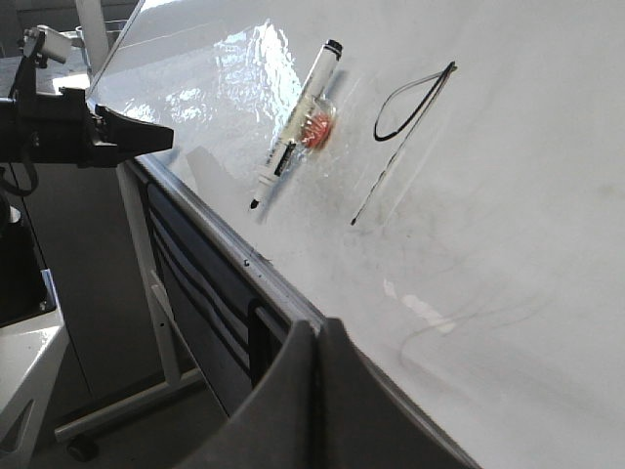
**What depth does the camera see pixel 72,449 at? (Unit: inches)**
approximately 48.2 inches

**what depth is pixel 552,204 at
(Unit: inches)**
approximately 9.0 inches

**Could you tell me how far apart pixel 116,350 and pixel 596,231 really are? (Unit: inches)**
approximately 46.9 inches

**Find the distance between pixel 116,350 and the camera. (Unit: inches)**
approximately 46.7 inches

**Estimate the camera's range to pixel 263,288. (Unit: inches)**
approximately 13.3 inches

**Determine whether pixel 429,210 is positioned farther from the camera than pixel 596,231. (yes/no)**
yes

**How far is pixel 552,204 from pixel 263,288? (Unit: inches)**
approximately 7.6 inches

